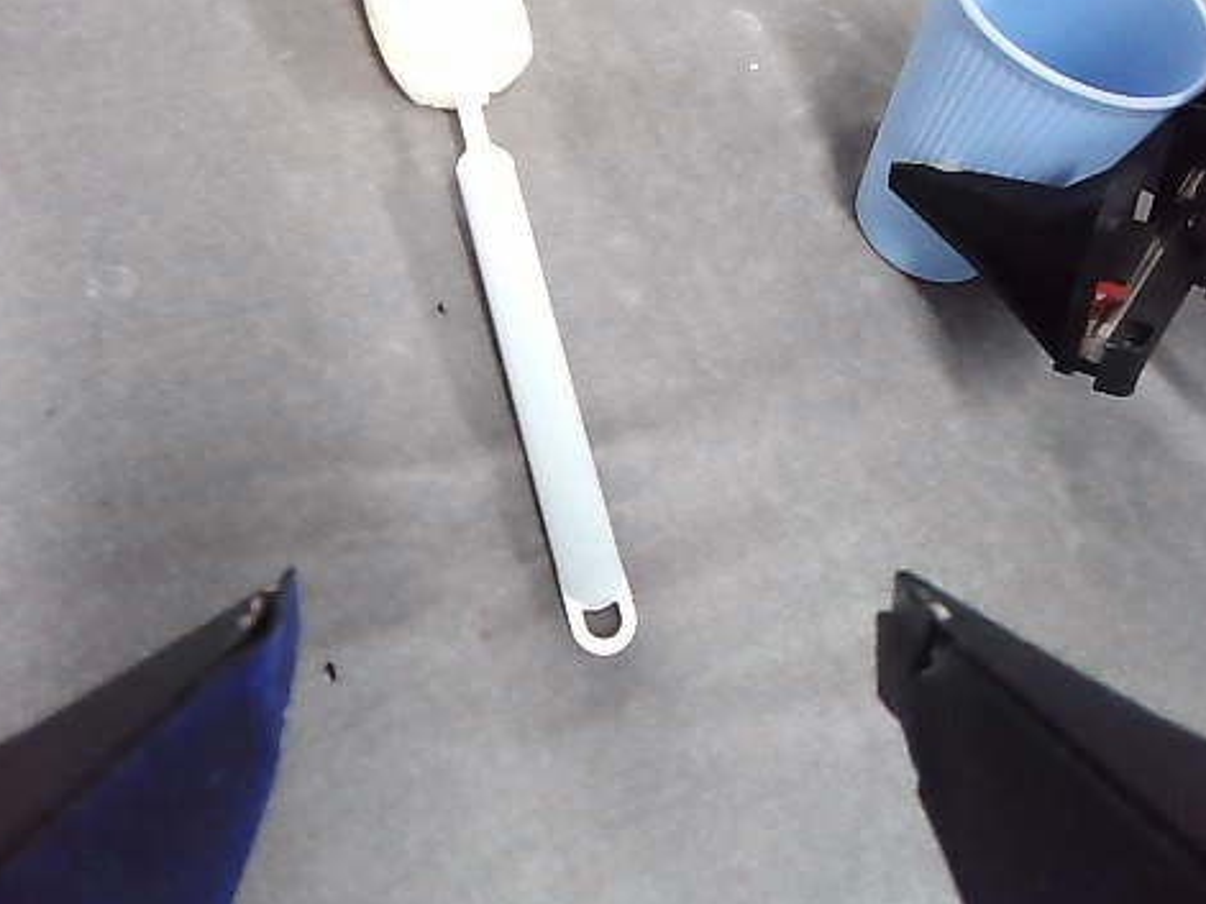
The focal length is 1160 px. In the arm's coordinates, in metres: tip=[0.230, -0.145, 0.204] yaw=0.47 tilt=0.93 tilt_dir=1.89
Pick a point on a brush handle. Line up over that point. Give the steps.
Brush handle: at (498, 213)
Going straight down, the gripper lands at: (445, 887)
Error right in the picture ~ 0.002 m
Error up in the picture ~ 0.193 m
Picture right, in the arm's axes = (cos(yaw), sin(yaw)) = (cos(0.47), sin(0.47)) = (0.892, 0.453)
Picture up, in the arm's axes = (-sin(yaw), cos(yaw)) = (-0.453, 0.892)
Move = error right * picture right + error up * picture up = 0.002 * (0.892, 0.453) + 0.193 * (-0.453, 0.892) = (-0.086, 0.173) m
Goal = tip + move = (0.230, -0.145) + (-0.086, 0.173) = (0.144, 0.028) m
Length of the move = sqrt((-0.086)**2 + 0.173**2) = 0.193 m
Lined up before the move (within 0.02 m)? 0.193 >= 0.02, so no
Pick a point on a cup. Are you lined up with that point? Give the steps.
Cup: at (1061, 44)
Going straight down, the gripper lands at: (445, 887)
Error right in the picture ~ 0.175 m
Error up in the picture ~ 0.242 m
Picture right, in the arm's axes = (cos(yaw), sin(yaw)) = (cos(0.47), sin(0.47)) = (0.892, 0.453)
Picture up, in the arm's axes = (-sin(yaw), cos(yaw)) = (-0.453, 0.892)
Move = error right * picture right + error up * picture up = 0.175 * (0.892, 0.453) + 0.242 * (-0.453, 0.892) = (0.046, 0.295) m
Goal = tip + move = (0.230, -0.145) + (0.046, 0.295) = (0.276, 0.150) m
Length of the move = sqrt(0.046**2 + 0.295**2) = 0.299 m
Lined up (within 0.02 m)? 0.299 >= 0.02, so no
